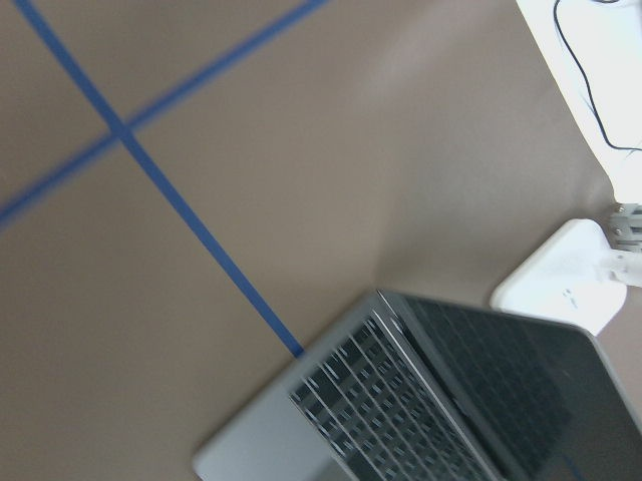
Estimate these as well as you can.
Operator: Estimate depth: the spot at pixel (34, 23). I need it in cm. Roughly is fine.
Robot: I'd say 32 centimetres.
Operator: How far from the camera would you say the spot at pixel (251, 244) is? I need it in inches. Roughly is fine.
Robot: The camera is 15 inches from the spot at pixel (251, 244).
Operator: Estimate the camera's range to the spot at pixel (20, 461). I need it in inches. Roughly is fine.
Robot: Roughly 13 inches.
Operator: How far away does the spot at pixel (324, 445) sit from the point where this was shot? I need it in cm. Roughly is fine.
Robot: Somewhere near 42 centimetres.
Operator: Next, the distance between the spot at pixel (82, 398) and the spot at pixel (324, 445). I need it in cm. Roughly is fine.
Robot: About 20 centimetres.
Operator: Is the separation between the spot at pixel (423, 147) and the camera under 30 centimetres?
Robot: No.
